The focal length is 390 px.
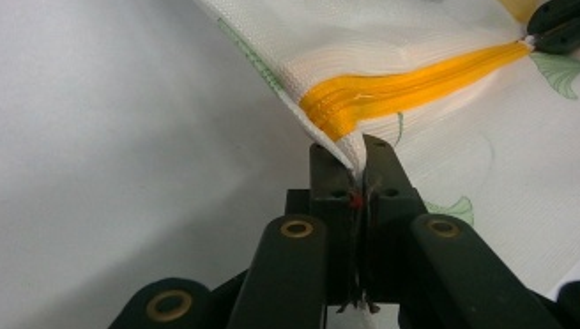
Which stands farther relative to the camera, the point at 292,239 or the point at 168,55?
the point at 168,55

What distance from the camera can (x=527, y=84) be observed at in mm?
188

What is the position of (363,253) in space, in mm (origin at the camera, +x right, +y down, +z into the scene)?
(16, 19, 83)

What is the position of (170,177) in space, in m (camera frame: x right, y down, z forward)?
(-0.038, 0.004, 0.124)

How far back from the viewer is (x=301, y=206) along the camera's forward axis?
0.089 meters

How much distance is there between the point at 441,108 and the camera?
166 millimetres

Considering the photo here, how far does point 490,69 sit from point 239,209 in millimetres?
143

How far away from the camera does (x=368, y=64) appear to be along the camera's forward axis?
0.146 metres

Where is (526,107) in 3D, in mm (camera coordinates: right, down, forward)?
(116, -28, 181)

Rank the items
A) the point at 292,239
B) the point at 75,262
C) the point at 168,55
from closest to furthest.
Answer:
the point at 292,239, the point at 75,262, the point at 168,55

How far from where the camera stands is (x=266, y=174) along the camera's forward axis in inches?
5.14

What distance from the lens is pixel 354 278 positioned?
0.082 metres

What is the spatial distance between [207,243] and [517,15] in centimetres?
20.7

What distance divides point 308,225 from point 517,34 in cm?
19.5

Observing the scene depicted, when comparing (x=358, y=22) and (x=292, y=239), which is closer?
(x=292, y=239)

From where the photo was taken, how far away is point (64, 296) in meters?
0.105

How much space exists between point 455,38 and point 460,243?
14.6 cm

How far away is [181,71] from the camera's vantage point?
0.455ft

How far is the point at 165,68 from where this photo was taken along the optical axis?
13.7cm

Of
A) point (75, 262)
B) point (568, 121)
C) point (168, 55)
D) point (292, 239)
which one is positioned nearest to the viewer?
point (292, 239)

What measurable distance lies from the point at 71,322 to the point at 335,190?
7.8 centimetres

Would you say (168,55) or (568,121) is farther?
(568,121)
